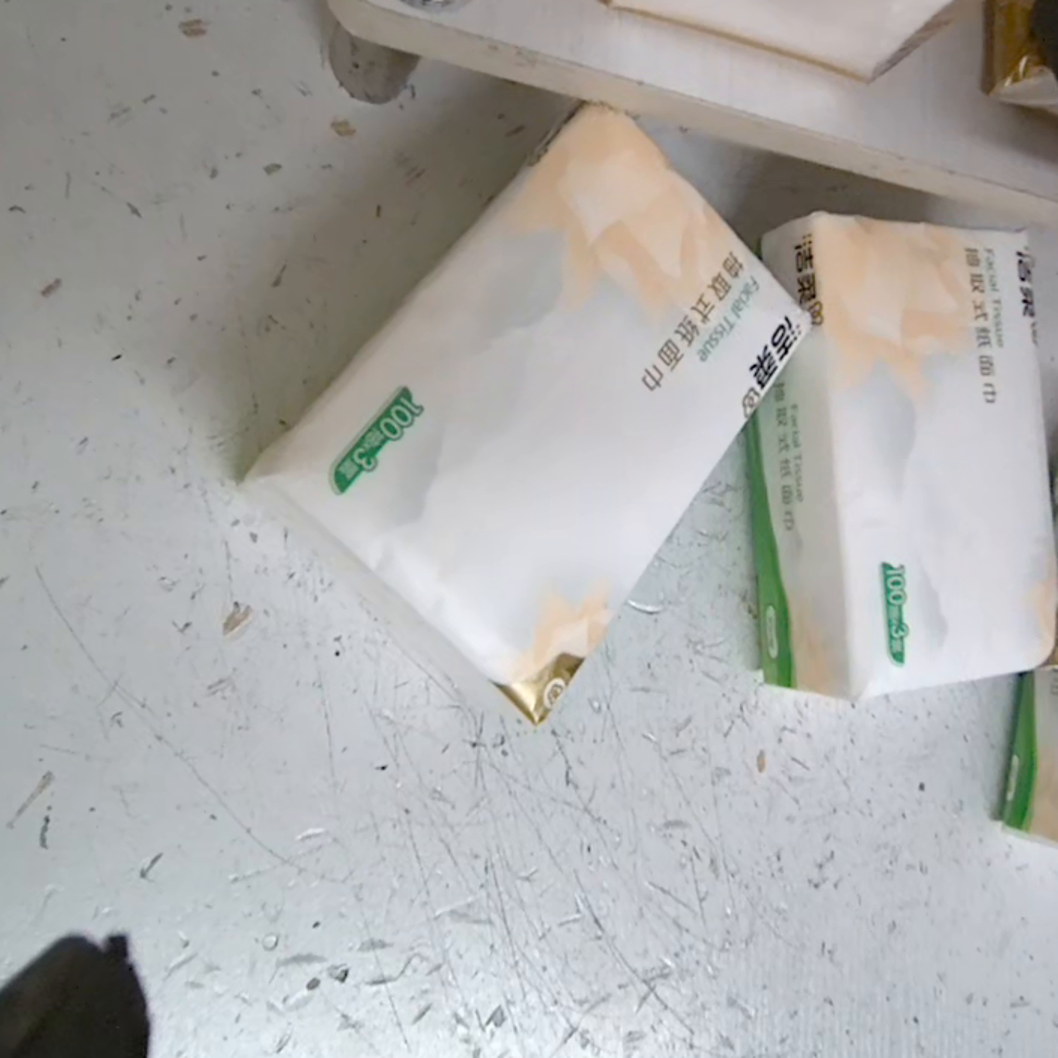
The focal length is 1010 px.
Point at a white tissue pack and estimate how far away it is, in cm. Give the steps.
Location: (497, 464)
Edges: (383, 608), (729, 229)
Size in pixels = √((729 - 383)² + (608 - 229)²) = 513 px
Physical size ≈ 13.0 cm
Distance = focal length × physical size / size in pixels = 1010 × 13.0 / 513 = 25.6 cm
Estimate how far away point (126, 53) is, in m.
0.267
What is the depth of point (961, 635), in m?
0.297
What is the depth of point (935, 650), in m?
0.293
